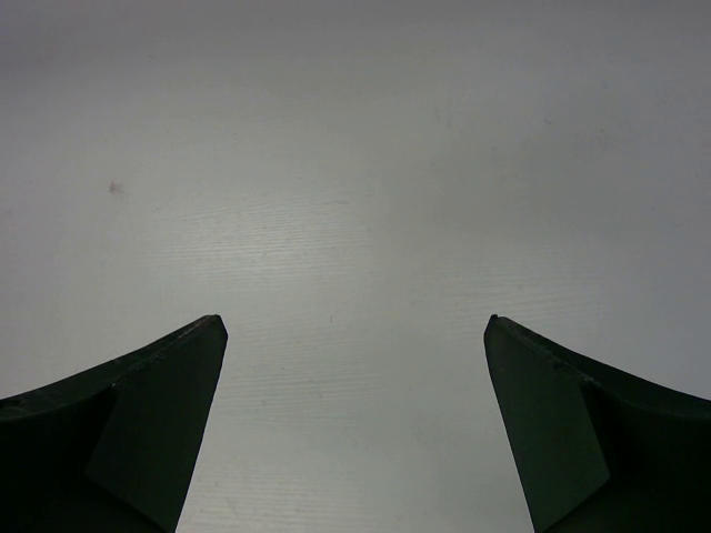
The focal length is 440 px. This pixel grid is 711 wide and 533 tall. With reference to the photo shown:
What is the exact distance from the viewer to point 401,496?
0.37m

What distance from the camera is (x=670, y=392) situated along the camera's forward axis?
0.08 metres

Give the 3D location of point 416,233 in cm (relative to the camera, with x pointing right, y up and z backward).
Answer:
(5.8, 2.8, -39.6)

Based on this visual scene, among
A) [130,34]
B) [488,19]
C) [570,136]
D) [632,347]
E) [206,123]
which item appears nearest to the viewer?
[632,347]

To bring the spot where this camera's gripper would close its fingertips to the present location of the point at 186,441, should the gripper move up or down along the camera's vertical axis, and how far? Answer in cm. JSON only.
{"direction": "down", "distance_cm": 2.7}

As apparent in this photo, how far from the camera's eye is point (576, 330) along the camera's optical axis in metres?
0.36

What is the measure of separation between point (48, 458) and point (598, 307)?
15.31 inches

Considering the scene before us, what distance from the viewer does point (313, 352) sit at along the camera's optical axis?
0.40 metres

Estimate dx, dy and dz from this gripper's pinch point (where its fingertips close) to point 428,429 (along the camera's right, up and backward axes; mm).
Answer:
(65, -119, -222)

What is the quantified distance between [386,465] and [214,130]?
0.36m

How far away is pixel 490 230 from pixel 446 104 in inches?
4.97

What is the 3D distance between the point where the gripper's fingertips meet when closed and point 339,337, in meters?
0.25

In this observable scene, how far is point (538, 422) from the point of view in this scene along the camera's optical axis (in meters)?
0.10

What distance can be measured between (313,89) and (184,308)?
25.0 cm

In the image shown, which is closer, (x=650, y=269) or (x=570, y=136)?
(x=650, y=269)

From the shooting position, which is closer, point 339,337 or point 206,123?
point 339,337

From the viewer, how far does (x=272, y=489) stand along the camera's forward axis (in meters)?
0.39

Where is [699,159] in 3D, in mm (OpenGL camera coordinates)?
(293, 89, -365)

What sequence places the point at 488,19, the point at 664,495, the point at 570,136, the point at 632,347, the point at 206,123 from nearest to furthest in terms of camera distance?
the point at 664,495
the point at 632,347
the point at 570,136
the point at 488,19
the point at 206,123

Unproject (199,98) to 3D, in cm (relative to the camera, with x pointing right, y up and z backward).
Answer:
(-15.9, 17.4, -45.5)

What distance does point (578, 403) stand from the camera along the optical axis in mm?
85

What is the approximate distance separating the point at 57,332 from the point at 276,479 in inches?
10.66

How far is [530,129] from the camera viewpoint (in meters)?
0.39

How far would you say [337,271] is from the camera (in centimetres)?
40.4

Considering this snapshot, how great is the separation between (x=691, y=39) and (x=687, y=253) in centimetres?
19.1

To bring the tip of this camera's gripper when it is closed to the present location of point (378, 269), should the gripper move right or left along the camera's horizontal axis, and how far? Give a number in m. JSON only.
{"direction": "right", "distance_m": 0.024}
